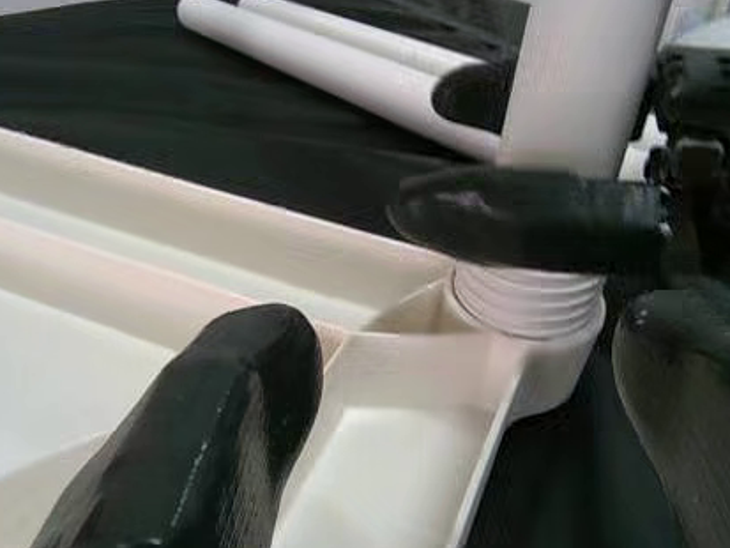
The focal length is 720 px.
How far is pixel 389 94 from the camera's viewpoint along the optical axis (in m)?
0.398

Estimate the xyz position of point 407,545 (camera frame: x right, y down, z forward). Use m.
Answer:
(0.011, 0.068, 0.178)

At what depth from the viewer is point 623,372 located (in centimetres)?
9.8

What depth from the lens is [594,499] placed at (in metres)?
0.212

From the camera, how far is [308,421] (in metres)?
0.097

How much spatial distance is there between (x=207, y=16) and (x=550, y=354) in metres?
0.365

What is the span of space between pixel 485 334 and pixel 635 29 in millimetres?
97

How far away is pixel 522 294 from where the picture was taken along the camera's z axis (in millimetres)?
211

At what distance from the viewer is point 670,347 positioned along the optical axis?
0.267 ft

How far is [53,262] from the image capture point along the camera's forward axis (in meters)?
0.257

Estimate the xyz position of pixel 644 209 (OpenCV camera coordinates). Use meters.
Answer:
(0.069, -0.016, 0.173)

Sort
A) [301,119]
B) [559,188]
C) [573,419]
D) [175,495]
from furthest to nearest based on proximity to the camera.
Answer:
[301,119] > [573,419] > [559,188] > [175,495]

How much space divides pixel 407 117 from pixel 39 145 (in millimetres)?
184

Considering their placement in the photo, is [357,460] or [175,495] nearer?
[175,495]

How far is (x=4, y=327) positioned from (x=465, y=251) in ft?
0.545

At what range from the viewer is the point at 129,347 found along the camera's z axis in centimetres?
24.1

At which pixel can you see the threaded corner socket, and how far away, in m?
(525, 301), 0.212 m

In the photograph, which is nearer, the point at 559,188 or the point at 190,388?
the point at 190,388
